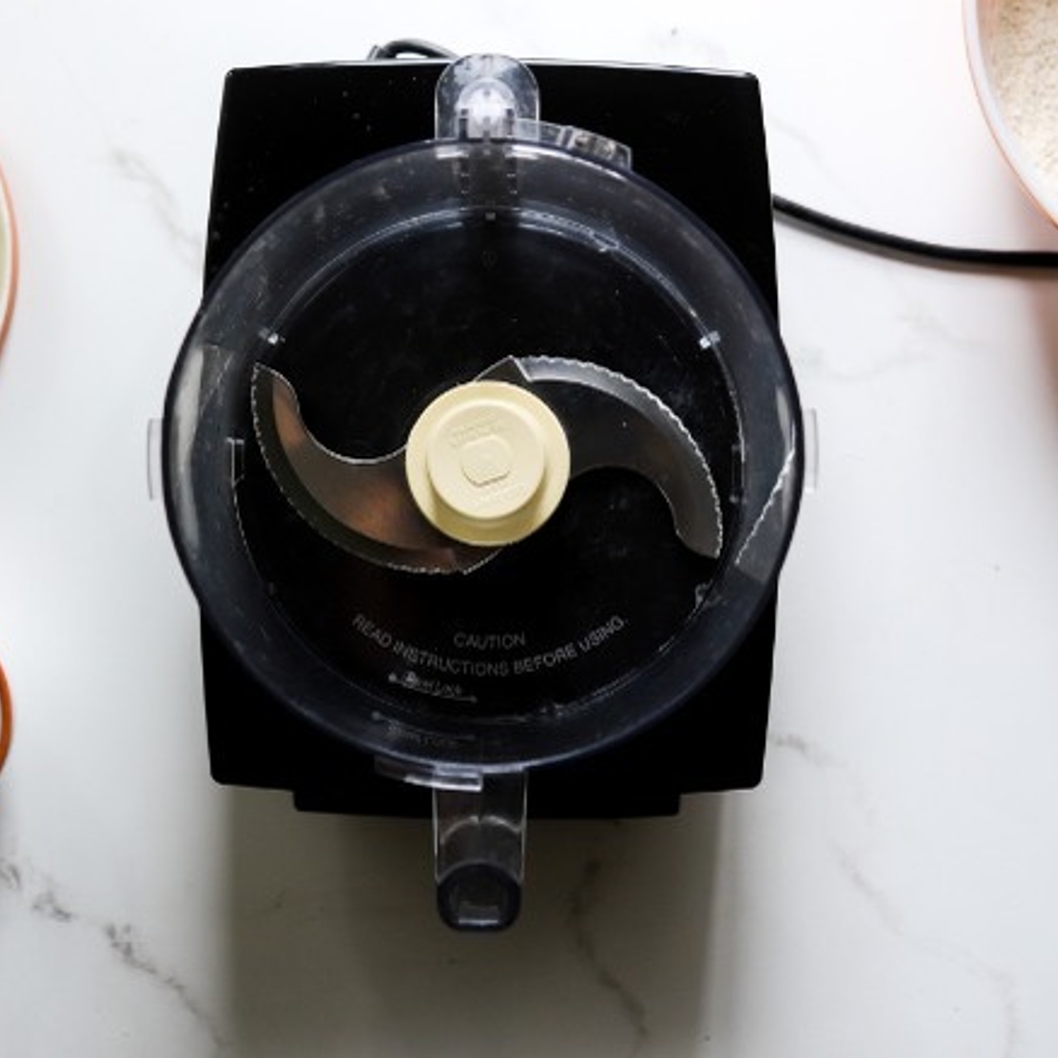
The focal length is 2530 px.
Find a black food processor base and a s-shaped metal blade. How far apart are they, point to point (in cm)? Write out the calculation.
Black food processor base: at (682, 163), depth ≈ 85.8 cm
S-shaped metal blade: at (397, 498), depth ≈ 81.8 cm
Gap across the image ≈ 14.9 cm
Depth gap = 85.8 - 81.8 = 4.0 cm
Total distance = sqrt(gap across the image^2 + depth gap^2) = sqrt(14.9^2 + 4.0^2) = 15.4 cm
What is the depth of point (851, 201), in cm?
96.6
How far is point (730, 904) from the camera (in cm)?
96.3
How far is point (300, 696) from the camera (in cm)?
84.5
